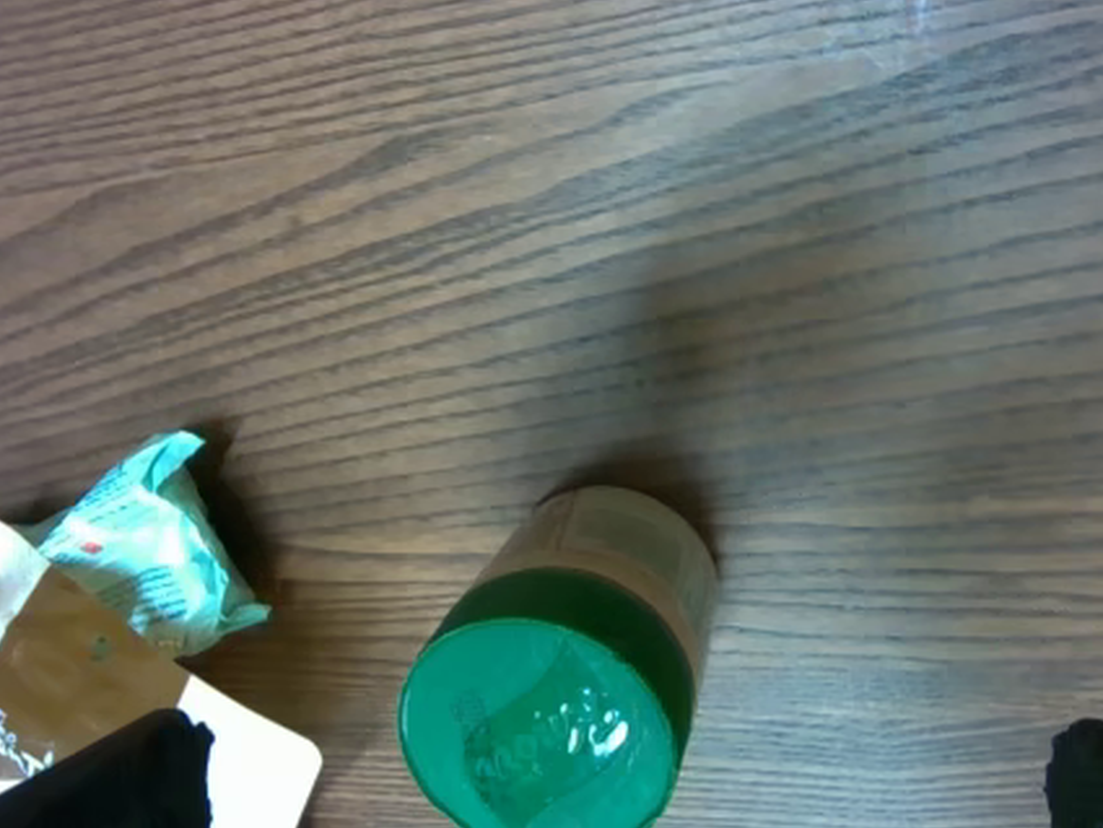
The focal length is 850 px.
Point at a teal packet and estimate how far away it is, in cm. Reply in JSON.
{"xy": [128, 543], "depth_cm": 25.3}
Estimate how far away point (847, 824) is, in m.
0.28
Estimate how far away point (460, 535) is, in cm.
27.4
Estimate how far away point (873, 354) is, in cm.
23.2
